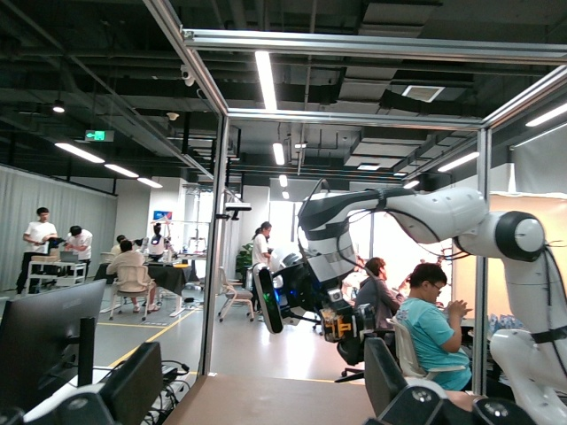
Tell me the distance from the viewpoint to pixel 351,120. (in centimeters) 148.8 centimeters
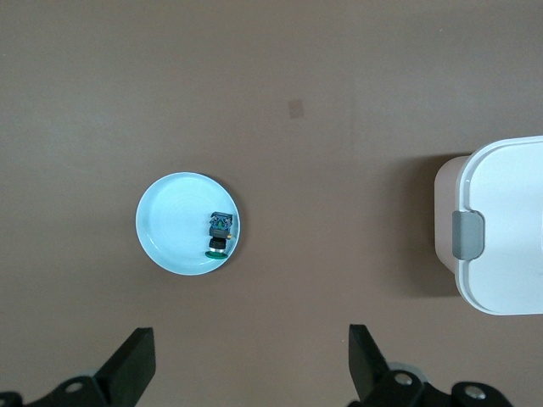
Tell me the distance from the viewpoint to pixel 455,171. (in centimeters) 45.3 centimeters
